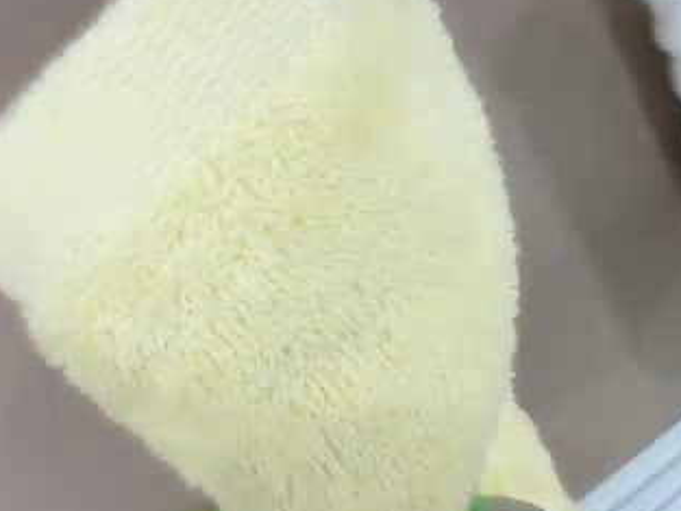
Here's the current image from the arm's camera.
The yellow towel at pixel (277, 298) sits 103 millimetres from the camera.
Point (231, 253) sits 100 millimetres from the camera.
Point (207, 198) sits 98 millimetres from the camera.
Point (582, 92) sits 249 millimetres from the camera.
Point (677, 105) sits 260 millimetres from the camera.
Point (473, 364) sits 114 millimetres from the camera.
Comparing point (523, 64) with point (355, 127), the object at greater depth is point (523, 64).
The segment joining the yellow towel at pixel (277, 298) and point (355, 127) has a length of 25 millimetres.
